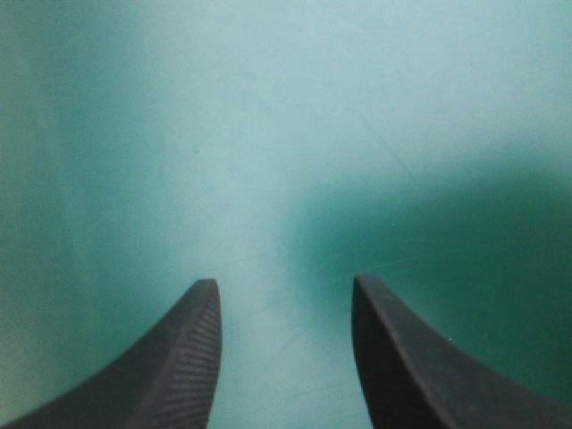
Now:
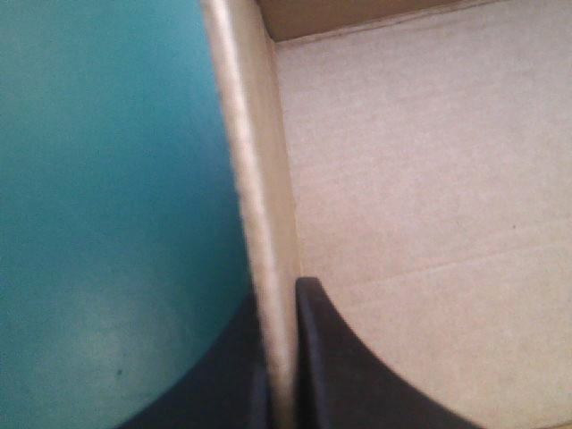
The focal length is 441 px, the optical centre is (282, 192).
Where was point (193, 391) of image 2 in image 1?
on the gripper
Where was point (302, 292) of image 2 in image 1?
on the gripper
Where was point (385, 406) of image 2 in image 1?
on the gripper
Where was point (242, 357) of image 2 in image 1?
on the gripper
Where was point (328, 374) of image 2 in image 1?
on the gripper
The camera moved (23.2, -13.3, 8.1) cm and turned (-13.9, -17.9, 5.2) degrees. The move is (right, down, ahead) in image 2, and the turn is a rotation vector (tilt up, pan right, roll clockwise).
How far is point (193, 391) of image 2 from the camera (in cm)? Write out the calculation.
In image 1: it moves with the camera, so can't triangulate
Depth ≈ 6.9 cm
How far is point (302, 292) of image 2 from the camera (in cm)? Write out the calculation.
In image 1: it moves with the camera, so can't triangulate
Depth ≈ 10.4 cm
